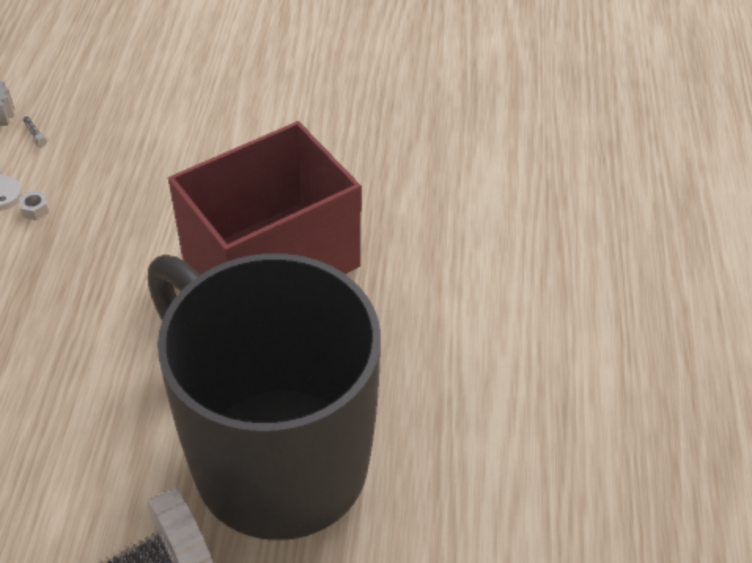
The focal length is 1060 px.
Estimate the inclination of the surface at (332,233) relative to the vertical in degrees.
0°
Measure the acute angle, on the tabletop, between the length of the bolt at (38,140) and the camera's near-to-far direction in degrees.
35°
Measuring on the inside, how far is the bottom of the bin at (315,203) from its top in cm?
5 cm
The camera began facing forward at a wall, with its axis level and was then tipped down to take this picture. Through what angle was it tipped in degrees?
49°
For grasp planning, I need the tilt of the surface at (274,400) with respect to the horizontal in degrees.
1°
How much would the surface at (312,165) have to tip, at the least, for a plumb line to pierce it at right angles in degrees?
90°
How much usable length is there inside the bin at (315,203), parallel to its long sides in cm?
6 cm
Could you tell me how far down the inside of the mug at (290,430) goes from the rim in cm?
8 cm
